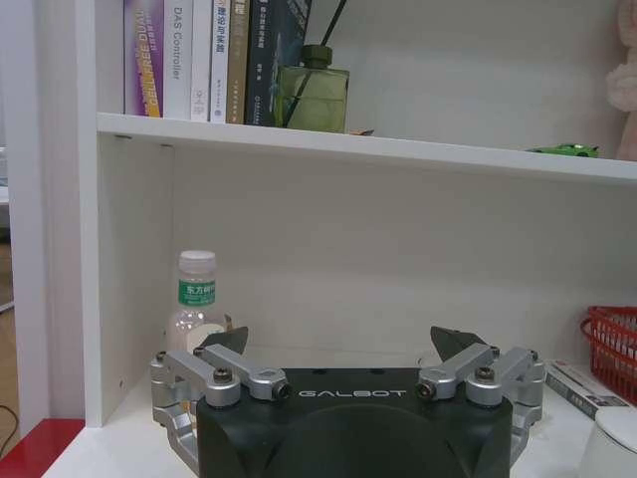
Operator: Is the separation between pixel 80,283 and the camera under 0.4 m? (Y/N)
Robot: N
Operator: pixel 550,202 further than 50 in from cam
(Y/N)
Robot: N
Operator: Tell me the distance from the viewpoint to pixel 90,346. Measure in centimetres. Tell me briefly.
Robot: From the lens, pixel 90,346 is about 42 cm away.
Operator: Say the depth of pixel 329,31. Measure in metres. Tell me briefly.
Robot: Pixel 329,31 appears at a camera distance of 0.51 m.
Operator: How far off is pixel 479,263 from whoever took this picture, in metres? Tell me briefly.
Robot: From the viewpoint of this photo, pixel 479,263 is 0.68 m away.
